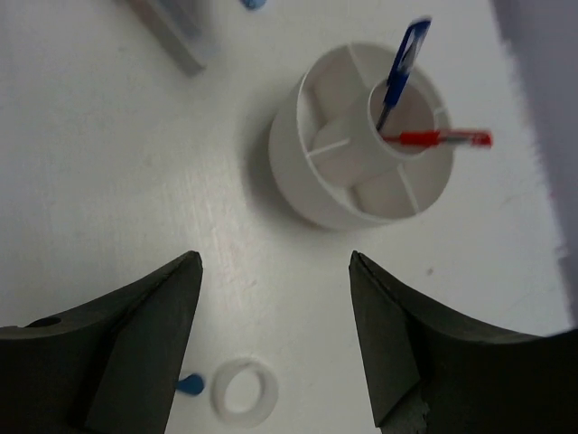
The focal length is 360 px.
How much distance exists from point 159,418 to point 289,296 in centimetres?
22.9

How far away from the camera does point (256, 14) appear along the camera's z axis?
359 mm

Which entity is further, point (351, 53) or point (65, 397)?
point (351, 53)

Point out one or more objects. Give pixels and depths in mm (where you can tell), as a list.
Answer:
- tub [298, 181]: 276 mm
- white ring [245, 391]

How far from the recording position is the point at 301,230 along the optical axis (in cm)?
34.3

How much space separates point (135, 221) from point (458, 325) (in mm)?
271

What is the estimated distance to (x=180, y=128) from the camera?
1.031 ft

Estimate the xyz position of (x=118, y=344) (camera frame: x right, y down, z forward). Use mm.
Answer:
(-38, 27, 79)

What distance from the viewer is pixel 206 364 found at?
29.4 cm

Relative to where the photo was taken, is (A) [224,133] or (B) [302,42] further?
(B) [302,42]

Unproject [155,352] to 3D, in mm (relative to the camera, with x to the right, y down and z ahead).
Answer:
(-38, 37, 100)

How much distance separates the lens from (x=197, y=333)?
0.29 m

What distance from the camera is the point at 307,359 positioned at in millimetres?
327

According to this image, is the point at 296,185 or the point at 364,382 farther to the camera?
the point at 364,382

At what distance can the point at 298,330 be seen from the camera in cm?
32.8

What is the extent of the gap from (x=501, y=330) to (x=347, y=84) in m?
0.26

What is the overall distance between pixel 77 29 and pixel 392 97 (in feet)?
0.87

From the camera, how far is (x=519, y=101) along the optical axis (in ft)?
1.64
